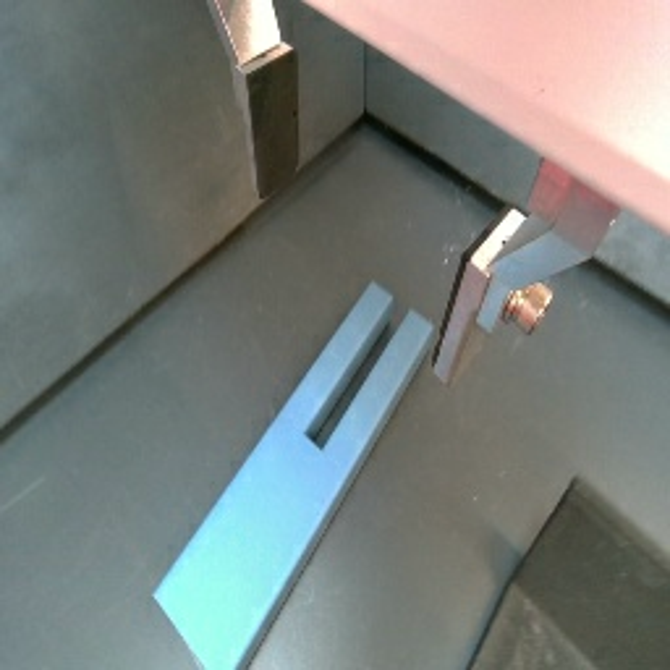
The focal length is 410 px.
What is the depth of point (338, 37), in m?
0.291
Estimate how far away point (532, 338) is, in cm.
22.3
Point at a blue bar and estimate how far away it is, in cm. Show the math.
Location: (231, 579)
Opposite edges: (252, 455), (336, 503)
Apparent span = √((336 − 252)² + (503 − 455)²) = 97 px
Physical span ≈ 4.0 cm
Distance = focal length × physical span / apparent span = 410 × 4.0 / 97 = 16.9 cm
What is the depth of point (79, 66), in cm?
21.1
